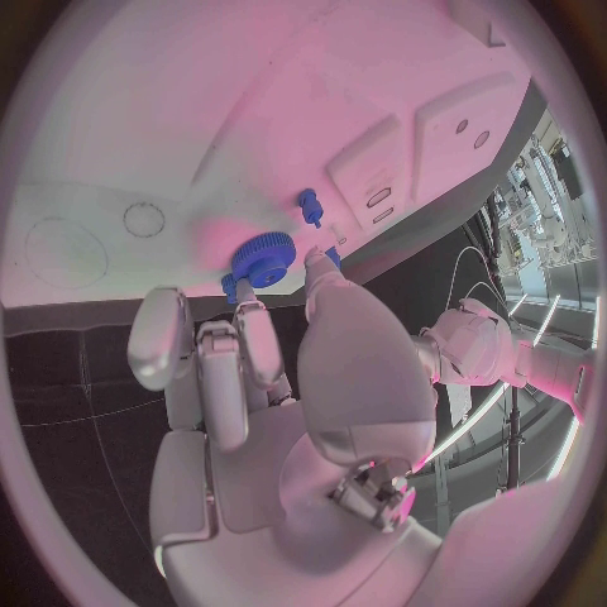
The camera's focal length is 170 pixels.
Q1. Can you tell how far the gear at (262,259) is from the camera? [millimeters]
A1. around 137 mm

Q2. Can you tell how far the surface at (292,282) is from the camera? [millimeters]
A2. around 276 mm

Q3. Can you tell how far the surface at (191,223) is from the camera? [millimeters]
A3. around 89 mm

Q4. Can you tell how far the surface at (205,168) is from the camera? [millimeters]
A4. around 63 mm

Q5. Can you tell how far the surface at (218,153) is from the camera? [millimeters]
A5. around 60 mm

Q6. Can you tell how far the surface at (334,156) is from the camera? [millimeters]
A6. around 87 mm

